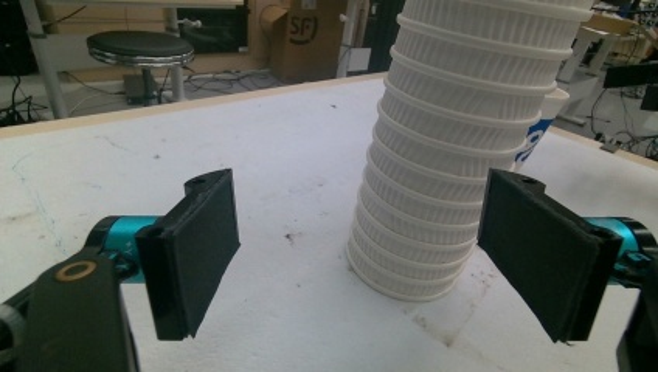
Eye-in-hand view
Where along the depth axis is the spot at pixel column 301, row 151, counting from the camera? [centimeters]

35.5 cm.

Say the depth of the spot at pixel column 353, row 276. [centimeters]

21.8 cm.

In terms of depth, which comes first from the camera: the spot at pixel column 320, row 138 or the spot at pixel column 384, row 186?

The spot at pixel column 384, row 186.

Depth to the spot at pixel column 253, row 254, please. [centimeters]

22.2 cm.

